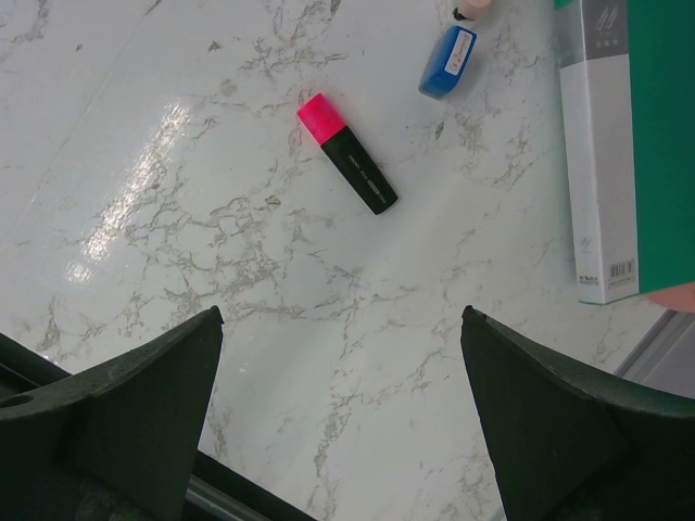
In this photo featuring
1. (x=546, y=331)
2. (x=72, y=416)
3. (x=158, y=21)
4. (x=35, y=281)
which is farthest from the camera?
(x=546, y=331)

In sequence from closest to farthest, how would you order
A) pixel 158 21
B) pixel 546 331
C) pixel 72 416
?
pixel 72 416 → pixel 158 21 → pixel 546 331

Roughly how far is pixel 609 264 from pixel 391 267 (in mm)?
175

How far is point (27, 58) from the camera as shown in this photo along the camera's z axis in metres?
0.32

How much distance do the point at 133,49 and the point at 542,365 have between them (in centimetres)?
36.6

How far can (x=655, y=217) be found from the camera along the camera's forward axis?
1.106 ft

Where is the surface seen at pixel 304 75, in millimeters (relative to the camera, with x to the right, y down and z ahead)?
(-33, -149, 339)

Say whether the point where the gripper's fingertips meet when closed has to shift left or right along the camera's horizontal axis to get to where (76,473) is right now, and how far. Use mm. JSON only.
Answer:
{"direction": "left", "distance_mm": 43}

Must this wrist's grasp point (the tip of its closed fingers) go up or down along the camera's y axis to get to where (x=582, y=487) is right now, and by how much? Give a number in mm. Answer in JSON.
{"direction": "down", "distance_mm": 19}

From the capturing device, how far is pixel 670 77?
319 mm

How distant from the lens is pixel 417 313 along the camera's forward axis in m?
0.38

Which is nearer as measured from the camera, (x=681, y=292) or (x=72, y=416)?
(x=72, y=416)

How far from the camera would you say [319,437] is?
0.40 metres

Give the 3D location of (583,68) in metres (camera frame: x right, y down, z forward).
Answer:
(0.175, -0.141, 0.308)

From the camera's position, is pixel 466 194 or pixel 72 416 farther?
pixel 466 194

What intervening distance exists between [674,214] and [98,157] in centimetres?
46.8

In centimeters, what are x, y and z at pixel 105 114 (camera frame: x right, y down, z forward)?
(-19.1, -11.7, 33.4)

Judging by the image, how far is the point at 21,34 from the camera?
1.052ft

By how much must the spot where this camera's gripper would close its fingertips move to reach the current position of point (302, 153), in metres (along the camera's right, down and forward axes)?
(-0.034, -0.110, 0.201)

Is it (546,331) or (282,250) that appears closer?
(282,250)

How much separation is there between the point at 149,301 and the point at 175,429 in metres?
0.28

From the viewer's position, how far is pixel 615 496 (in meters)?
0.07

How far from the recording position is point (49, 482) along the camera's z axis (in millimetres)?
64

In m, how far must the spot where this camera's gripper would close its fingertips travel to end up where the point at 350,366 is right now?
0.25

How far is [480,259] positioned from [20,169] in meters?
0.39

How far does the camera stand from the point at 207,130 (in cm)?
34.2

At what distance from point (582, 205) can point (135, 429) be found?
13.76 inches
